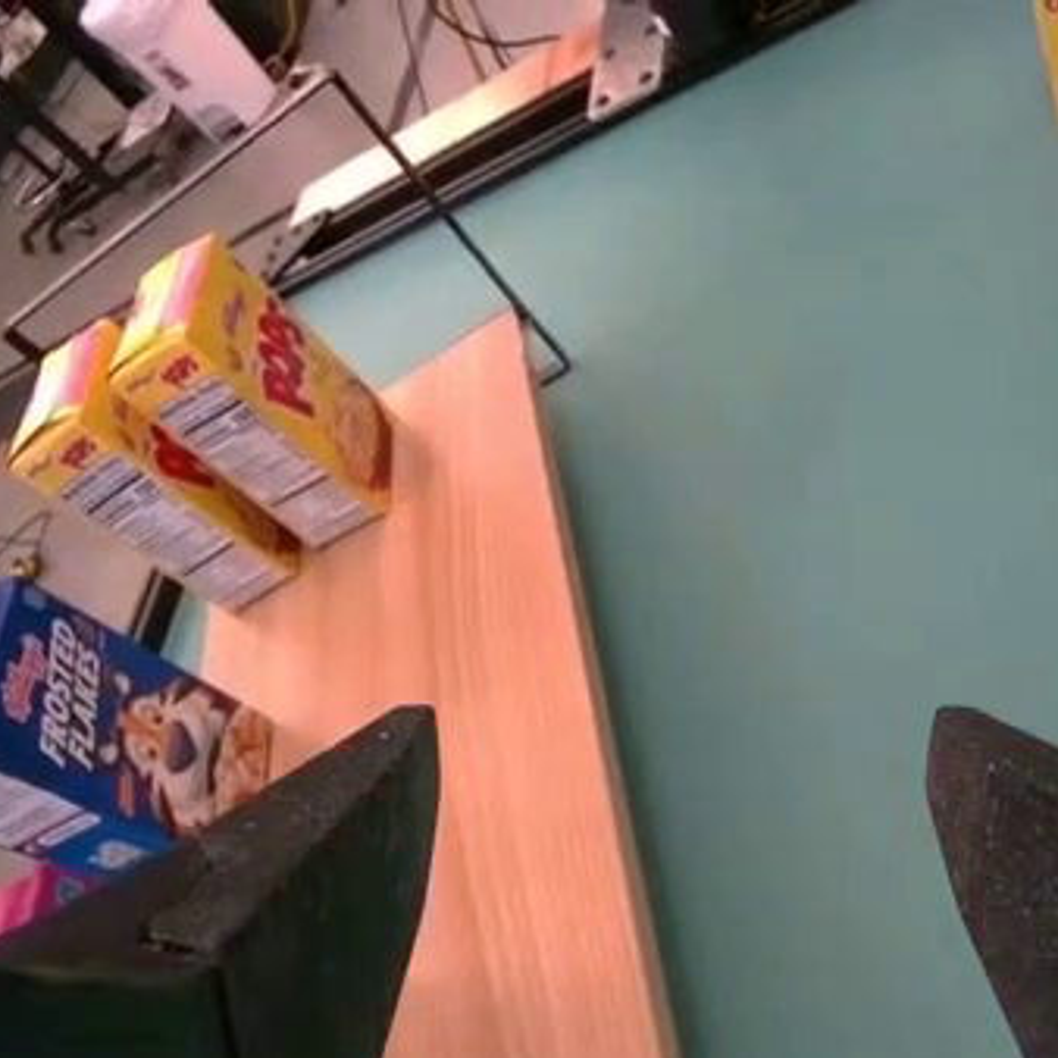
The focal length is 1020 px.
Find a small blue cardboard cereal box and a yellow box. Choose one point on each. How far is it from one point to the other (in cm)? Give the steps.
Small blue cardboard cereal box: pixel (73, 752), depth ≈ 32.7 cm
Yellow box: pixel (95, 455), depth ≈ 40.2 cm
Offset in the image plane ≈ 10.9 cm
Depth offset = 40.2 − 32.7 = 7.5 cm
Distance = √(offset in the image plane² + depth offset²) = √(10.9² + 7.5²) = 13.2 cm
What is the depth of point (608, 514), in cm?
44.2
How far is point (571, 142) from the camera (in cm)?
63.3
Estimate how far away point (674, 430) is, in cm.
44.8
